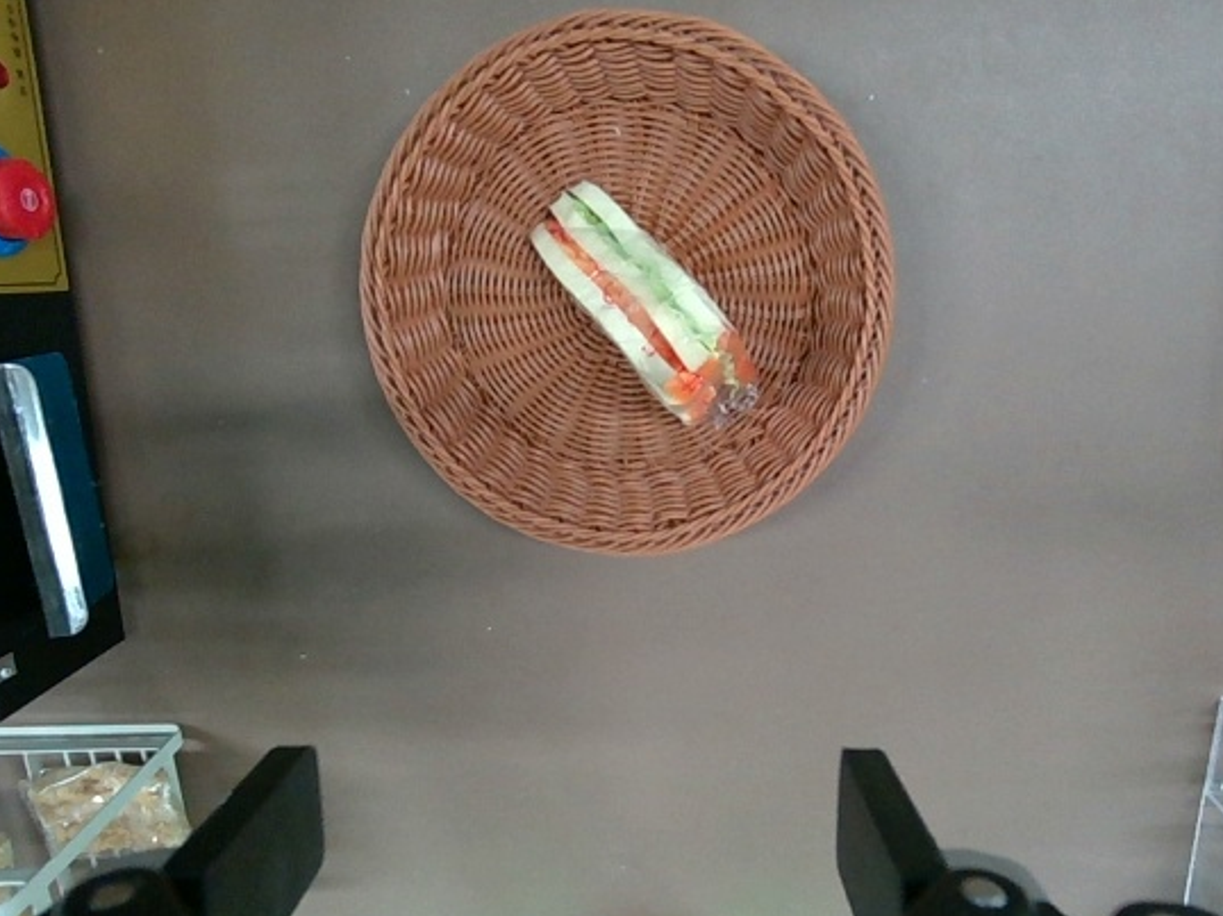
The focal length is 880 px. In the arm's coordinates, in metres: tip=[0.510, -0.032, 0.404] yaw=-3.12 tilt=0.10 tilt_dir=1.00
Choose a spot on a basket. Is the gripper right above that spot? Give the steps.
Basket: pixel (669, 110)
Where the gripper would land: (665, 405)
Offset right in the image ≈ 0.004 m
Offset up in the image ≈ 0.169 m
Image right, in the arm's axes = (cos(yaw), sin(yaw)) = (cos(-3.12), sin(-3.12)) = (-1.000, -0.022)
Image up, in the arm's axes = (-sin(yaw), cos(yaw)) = (0.022, -1.000)
Move = offset right · image right + offset up · image up = 0.004 · (-1.000, -0.022) + 0.169 · (0.022, -1.000) = (0.000, -0.169) m
New position = tip + move = (0.510, -0.032) + (0.000, -0.169) = (0.510, -0.201) m
Length of the move = √(0.000² + (-0.169)²) = 0.169 m
Lined up (within 0.02 m)? 0.169 ≥ 0.02, so no
